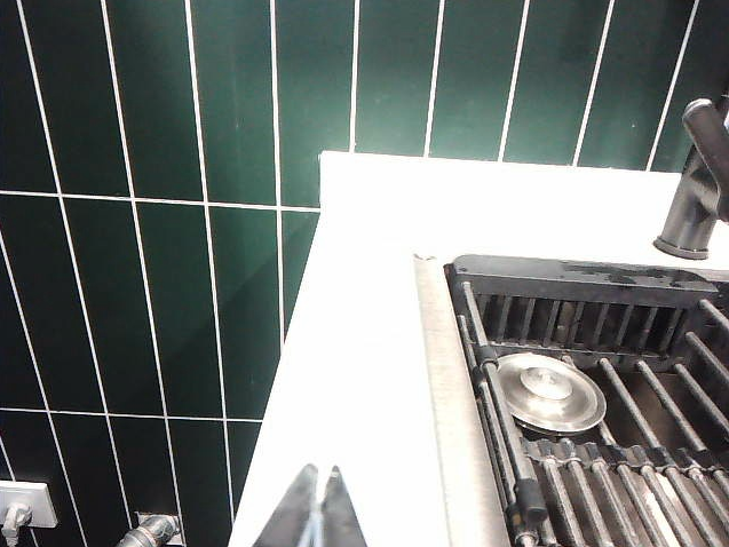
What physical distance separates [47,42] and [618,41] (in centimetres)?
54.5

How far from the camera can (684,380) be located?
430 millimetres

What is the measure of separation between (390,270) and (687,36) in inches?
14.38

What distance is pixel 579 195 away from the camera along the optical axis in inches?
21.48

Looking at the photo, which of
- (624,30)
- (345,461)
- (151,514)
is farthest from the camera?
(151,514)

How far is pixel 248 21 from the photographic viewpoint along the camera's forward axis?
1.613 ft

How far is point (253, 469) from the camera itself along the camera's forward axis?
23.6 cm

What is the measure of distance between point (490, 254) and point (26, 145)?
485 mm

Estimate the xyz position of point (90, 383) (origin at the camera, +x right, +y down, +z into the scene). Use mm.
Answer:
(-351, 142, 677)

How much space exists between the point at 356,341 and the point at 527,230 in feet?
0.93

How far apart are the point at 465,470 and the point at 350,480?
0.172 ft

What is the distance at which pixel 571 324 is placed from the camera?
43.7 centimetres

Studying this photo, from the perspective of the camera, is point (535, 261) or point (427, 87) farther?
point (427, 87)

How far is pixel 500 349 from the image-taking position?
44.6cm

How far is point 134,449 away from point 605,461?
2.034 ft

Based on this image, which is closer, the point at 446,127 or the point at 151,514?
the point at 446,127

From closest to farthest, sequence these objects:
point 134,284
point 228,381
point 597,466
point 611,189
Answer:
1. point 597,466
2. point 611,189
3. point 134,284
4. point 228,381

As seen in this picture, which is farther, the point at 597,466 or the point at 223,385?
the point at 223,385

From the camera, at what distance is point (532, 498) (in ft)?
0.76

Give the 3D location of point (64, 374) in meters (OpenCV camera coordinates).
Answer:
(-0.382, 0.129, 0.672)

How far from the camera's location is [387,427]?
262mm

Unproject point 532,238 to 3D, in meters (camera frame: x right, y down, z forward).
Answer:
(0.168, -0.035, 0.517)

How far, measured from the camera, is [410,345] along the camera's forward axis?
1.082ft
